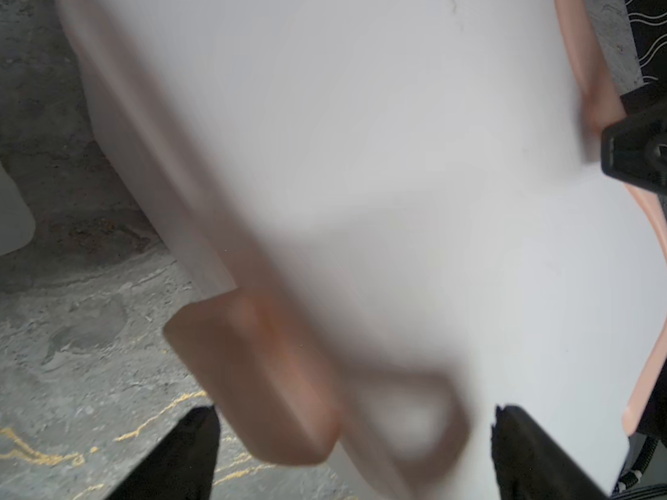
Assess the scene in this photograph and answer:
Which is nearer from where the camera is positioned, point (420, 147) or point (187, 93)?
point (187, 93)

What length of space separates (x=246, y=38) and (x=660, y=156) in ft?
0.395

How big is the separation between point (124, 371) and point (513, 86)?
0.672ft

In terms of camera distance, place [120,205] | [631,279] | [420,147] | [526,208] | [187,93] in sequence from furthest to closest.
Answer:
[120,205] → [631,279] → [526,208] → [420,147] → [187,93]

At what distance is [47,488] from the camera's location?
19.6 cm

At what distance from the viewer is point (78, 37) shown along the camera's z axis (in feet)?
0.225

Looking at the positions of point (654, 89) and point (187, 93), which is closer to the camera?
point (187, 93)

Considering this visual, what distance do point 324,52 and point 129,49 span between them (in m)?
0.035

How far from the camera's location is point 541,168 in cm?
11.6

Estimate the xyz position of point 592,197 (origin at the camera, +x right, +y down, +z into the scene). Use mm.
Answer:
(88, -17, 131)

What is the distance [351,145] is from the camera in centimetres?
8.3

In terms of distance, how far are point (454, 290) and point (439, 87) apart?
0.047m

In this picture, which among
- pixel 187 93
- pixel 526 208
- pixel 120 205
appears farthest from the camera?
pixel 120 205

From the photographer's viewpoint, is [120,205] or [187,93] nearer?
[187,93]

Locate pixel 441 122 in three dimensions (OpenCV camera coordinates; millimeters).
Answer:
(27, -30, 95)

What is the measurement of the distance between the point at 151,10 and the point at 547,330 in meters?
0.123

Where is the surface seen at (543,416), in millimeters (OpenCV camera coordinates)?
(62, 45, 120)

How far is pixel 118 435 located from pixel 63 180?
0.376 ft

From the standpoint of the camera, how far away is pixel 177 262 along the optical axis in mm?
218

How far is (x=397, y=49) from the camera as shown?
88 millimetres

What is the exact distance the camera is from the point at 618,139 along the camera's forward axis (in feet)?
0.369

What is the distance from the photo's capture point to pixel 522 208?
111 millimetres

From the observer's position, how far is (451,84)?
0.097 m
